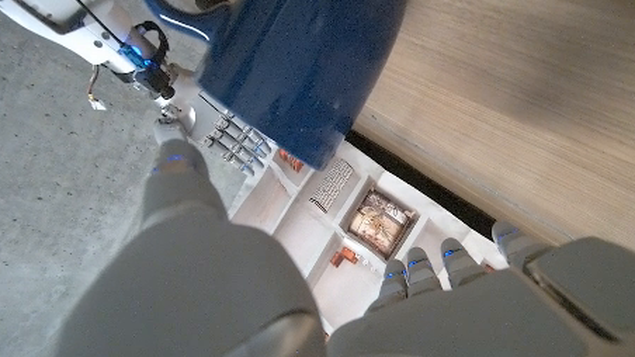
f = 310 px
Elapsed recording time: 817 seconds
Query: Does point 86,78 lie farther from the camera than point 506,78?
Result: Yep.
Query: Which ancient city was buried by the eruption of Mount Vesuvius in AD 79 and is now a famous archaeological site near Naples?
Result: Pompeii
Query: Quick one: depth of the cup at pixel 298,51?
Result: 0.157 m.
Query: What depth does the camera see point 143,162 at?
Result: 1.036 m.
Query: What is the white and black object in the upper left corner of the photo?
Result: It is part of a robotic arm.
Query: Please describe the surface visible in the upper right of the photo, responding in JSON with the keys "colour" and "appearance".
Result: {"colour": "light brown", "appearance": "wood grain"}
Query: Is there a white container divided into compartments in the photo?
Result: Yes, there is.
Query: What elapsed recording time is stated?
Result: 817 seconds
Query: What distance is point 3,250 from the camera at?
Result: 0.911 m.
